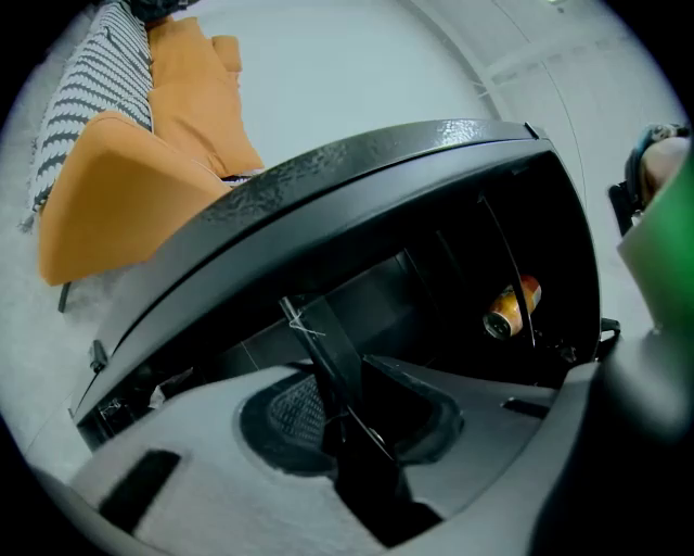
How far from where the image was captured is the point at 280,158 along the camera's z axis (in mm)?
606

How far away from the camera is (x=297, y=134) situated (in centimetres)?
59.1

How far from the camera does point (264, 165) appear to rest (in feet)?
1.762

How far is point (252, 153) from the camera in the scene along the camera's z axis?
1.546ft

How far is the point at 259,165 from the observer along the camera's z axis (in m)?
0.519

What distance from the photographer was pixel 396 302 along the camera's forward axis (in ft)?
0.957

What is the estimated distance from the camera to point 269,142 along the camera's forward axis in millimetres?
570
